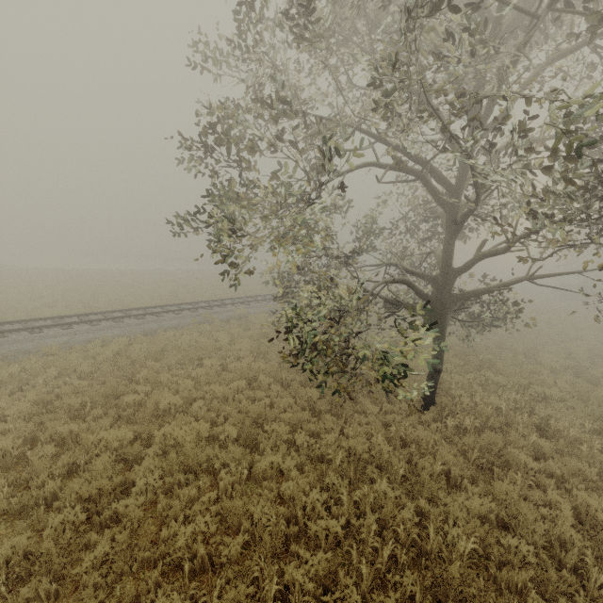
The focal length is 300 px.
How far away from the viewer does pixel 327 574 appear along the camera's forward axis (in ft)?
15.0

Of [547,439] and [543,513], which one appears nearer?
[543,513]

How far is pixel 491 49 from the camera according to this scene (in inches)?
189

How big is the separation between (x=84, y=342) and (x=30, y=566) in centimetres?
1063

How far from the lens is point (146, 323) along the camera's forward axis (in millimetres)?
16031

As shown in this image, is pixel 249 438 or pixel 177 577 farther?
pixel 249 438

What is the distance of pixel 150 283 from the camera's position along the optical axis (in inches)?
1216

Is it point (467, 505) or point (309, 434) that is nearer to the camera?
point (467, 505)

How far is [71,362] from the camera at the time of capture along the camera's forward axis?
10.4 metres

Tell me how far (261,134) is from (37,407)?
30.1 ft

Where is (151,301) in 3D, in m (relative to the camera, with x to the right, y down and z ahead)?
(-11.71, -0.04, 23.50)

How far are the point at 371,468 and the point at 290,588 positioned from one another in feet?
8.56

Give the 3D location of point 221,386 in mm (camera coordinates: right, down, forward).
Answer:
(-2496, 2673, 9453)

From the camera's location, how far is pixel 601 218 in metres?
5.53

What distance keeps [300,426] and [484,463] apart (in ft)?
15.2

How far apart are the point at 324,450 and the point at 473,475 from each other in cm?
348

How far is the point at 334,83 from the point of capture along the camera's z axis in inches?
384

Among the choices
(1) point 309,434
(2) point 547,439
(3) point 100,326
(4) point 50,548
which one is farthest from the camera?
(3) point 100,326

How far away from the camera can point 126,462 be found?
6.87 meters

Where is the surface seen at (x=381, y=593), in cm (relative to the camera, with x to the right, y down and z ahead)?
(118, 432, 447)

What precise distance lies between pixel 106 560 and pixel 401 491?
5.49 metres

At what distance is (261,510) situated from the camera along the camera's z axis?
5602 millimetres

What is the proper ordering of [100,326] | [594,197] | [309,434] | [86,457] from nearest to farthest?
[594,197] < [86,457] < [309,434] < [100,326]
